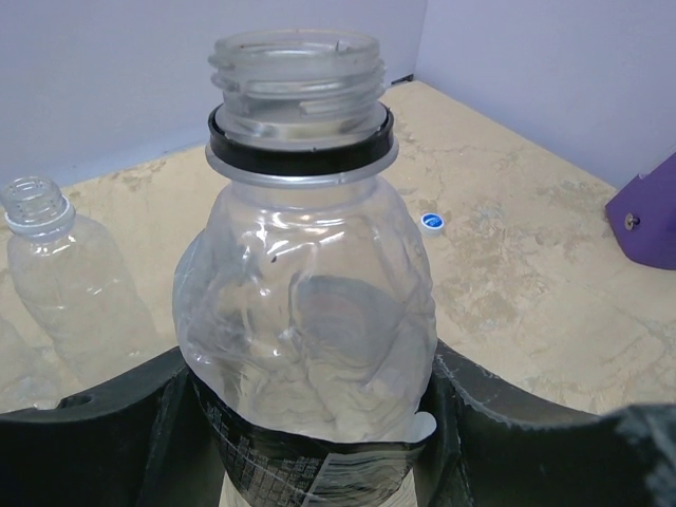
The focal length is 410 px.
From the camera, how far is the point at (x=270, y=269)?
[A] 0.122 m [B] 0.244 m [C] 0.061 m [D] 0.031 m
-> C
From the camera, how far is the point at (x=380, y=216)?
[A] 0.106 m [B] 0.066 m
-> B
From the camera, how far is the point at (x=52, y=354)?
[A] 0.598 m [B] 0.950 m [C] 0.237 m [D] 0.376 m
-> D
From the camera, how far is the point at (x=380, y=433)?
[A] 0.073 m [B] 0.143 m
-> A
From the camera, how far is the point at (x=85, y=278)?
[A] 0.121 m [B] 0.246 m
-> B
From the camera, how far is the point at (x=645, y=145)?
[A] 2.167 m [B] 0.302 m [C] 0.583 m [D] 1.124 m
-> C
